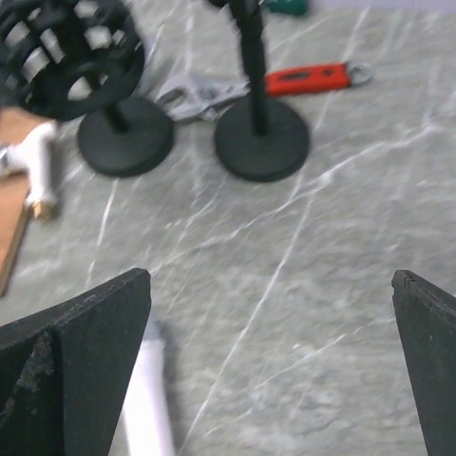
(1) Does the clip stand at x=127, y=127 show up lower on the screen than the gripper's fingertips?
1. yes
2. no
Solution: 2.
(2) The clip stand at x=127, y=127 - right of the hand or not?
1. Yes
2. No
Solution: 2.
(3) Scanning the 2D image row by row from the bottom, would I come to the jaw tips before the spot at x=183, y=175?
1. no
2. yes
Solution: 2.
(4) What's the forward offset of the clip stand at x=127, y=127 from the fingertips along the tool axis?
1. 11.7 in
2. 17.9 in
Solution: 1.
